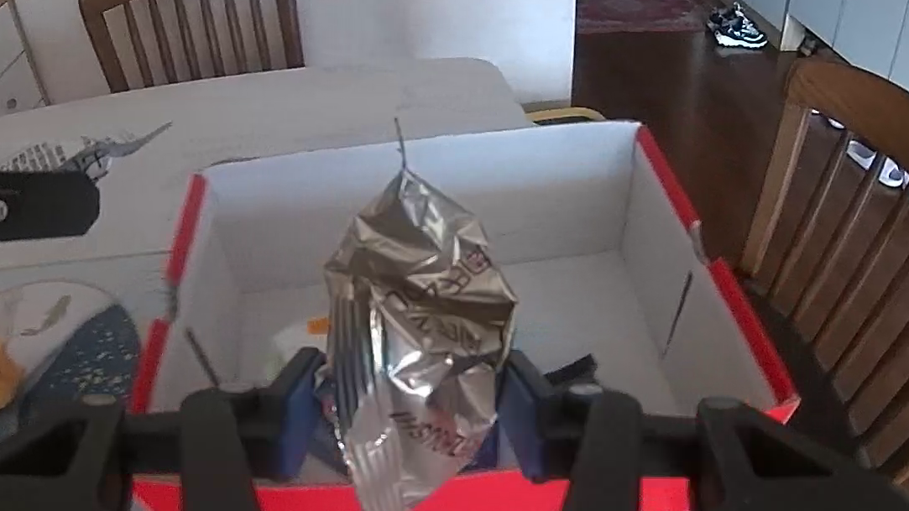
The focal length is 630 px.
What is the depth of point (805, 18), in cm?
203.7
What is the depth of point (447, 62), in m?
0.679
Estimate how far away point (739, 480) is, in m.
0.064
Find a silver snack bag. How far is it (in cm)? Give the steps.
Position in the image: (420, 302)
Edge pixels: (328, 350), (509, 345)
Apparent span = √((509 - 328)² + (350 - 345)²) = 181 px
True span ≈ 3.7 cm
Distance = focal length × true span / apparent span = 630 × 3.7 / 181 = 12.9 cm
